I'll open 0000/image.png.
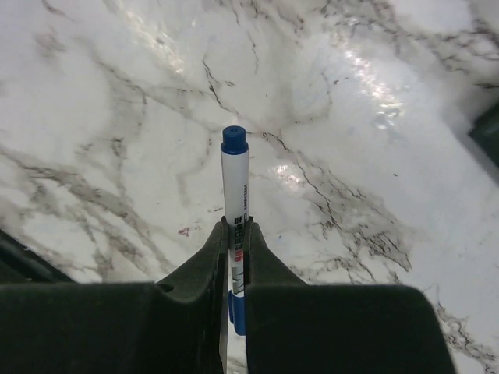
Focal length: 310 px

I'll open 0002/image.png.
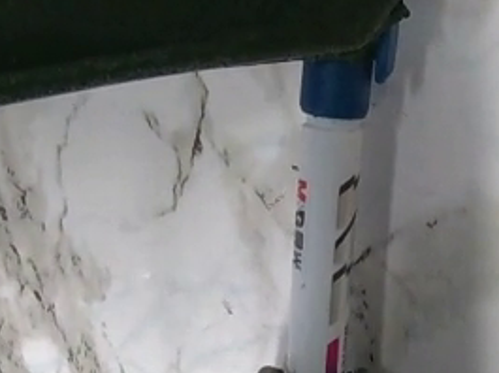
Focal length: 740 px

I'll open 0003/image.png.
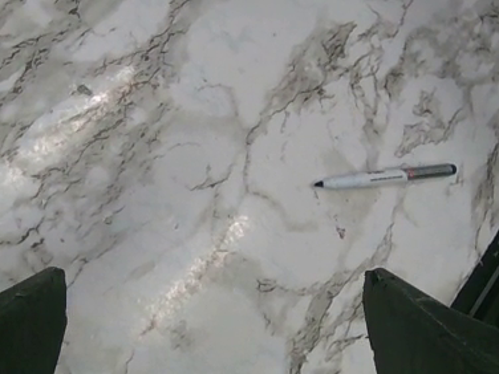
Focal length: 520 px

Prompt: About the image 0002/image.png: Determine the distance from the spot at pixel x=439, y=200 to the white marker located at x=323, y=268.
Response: 28 millimetres.

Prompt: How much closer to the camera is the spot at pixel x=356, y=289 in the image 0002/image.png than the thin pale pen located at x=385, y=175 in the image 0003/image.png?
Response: 228 millimetres.

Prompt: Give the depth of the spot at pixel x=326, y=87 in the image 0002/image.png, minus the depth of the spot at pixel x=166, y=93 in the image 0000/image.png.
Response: -48 millimetres.

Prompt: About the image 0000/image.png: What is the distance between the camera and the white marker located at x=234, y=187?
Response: 121 millimetres.

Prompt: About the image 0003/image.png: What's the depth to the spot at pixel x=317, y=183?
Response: 338 millimetres.

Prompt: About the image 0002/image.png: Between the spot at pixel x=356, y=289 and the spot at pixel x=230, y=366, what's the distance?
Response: 34 millimetres.

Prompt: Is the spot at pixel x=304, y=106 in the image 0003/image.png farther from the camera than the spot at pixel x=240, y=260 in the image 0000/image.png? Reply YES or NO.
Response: YES.

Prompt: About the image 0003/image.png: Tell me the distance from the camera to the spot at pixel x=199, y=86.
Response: 310 millimetres.

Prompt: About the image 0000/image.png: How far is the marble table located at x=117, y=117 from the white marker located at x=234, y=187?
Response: 95 millimetres.

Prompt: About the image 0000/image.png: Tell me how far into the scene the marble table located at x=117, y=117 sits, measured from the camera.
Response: 172 millimetres.

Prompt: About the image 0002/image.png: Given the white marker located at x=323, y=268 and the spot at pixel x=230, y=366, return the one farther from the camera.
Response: The spot at pixel x=230, y=366.

